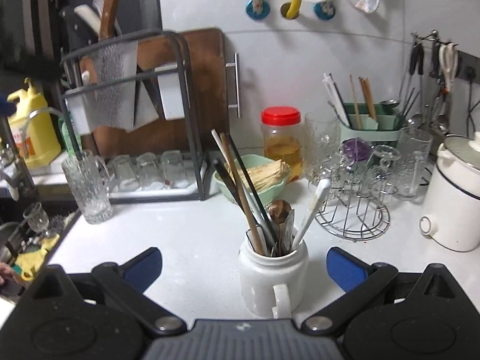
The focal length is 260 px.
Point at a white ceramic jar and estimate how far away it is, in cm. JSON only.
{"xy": [272, 282], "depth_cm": 27.1}
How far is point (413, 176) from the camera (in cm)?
44.2
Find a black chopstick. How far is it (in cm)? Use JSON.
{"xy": [268, 223], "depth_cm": 26.6}
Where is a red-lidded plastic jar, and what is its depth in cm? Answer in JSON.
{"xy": [281, 128], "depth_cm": 54.9}
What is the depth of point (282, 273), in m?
0.27
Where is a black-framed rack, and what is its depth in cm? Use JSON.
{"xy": [70, 60], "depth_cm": 40.3}
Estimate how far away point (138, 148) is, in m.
0.60
